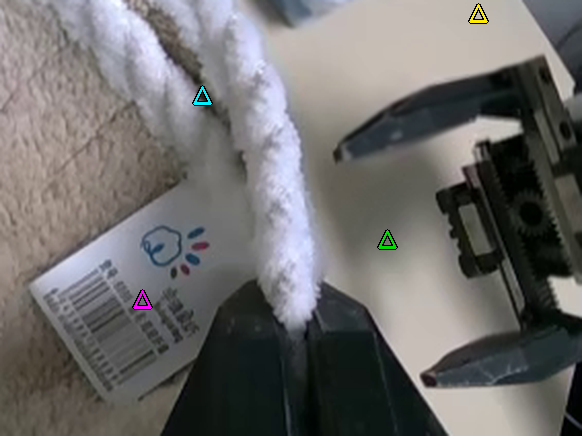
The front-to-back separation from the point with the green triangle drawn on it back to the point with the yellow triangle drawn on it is 20.8 cm.
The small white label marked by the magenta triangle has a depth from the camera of 17.7 cm.
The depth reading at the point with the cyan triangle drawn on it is 18.2 cm.
